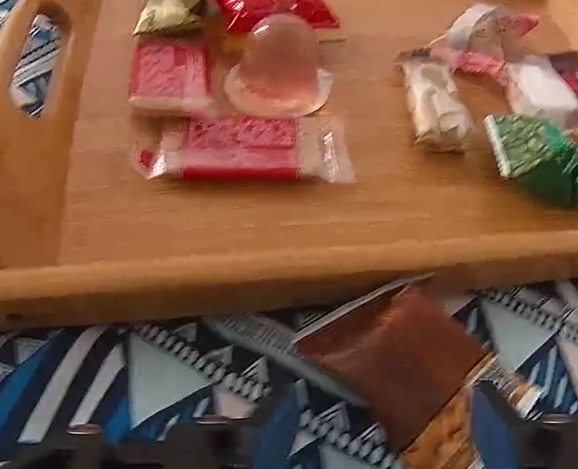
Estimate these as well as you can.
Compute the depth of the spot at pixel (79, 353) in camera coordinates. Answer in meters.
Estimated at 0.187 m.
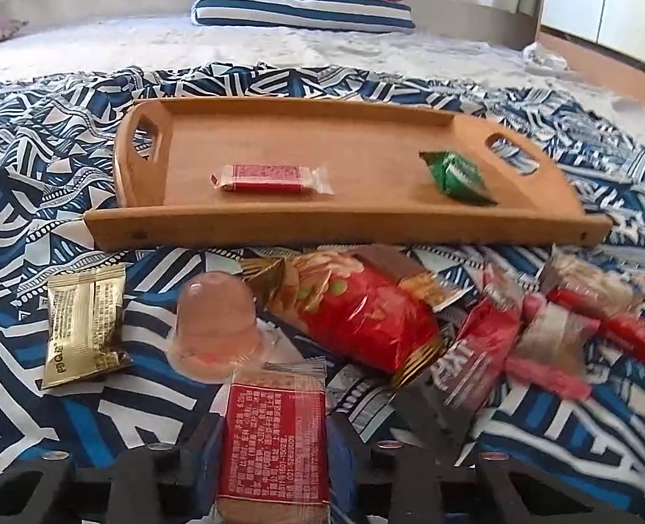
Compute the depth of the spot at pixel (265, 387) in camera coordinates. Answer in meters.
Estimated at 0.144 m.
